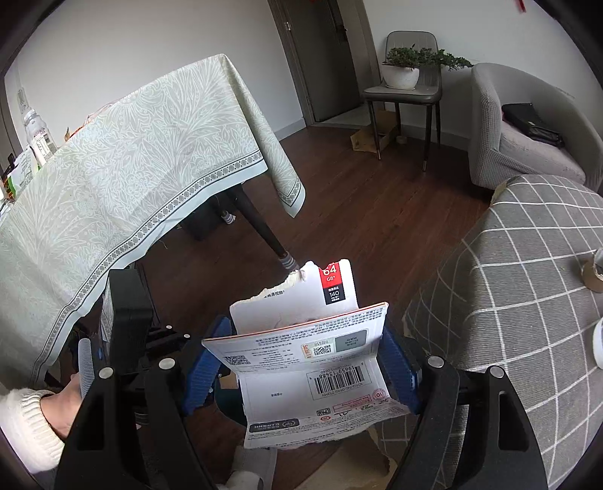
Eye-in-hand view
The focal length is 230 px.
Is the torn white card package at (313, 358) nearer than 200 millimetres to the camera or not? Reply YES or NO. YES
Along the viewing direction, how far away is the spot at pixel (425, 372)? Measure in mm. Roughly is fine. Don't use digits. sixty-seven millimetres
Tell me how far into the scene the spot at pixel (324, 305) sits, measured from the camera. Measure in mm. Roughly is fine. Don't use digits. one hundred thirty millimetres
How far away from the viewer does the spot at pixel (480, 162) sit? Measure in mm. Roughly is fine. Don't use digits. six hundred seventy-eight millimetres
